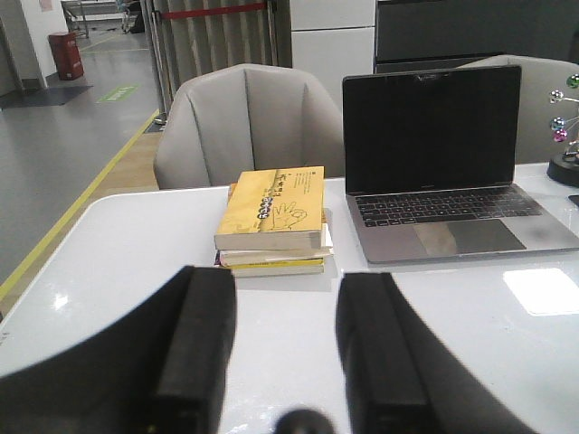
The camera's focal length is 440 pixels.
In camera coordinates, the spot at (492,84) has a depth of 74.6 centimeters.
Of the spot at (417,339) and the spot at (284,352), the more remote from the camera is the spot at (284,352).
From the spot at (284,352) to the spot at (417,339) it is 42.9 centimeters.
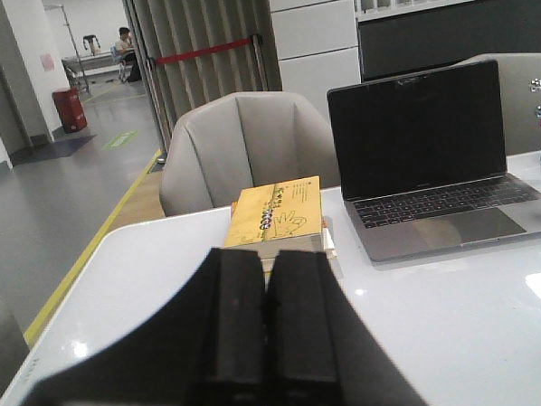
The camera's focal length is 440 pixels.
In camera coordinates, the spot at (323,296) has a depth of 9.6 centimeters.
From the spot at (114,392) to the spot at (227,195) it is 110.3 centimeters.
